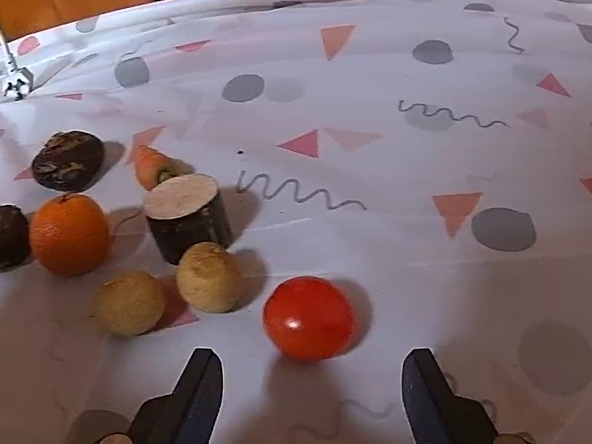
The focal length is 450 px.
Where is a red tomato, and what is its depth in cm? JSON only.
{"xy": [306, 310], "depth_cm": 14.4}
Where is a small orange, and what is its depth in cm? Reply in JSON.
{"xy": [67, 227], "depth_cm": 17.6}
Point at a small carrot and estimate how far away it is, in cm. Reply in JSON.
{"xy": [152, 165], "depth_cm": 22.3}
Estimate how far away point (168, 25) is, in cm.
42.0
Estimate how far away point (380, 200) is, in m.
0.210
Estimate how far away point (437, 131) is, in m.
0.247
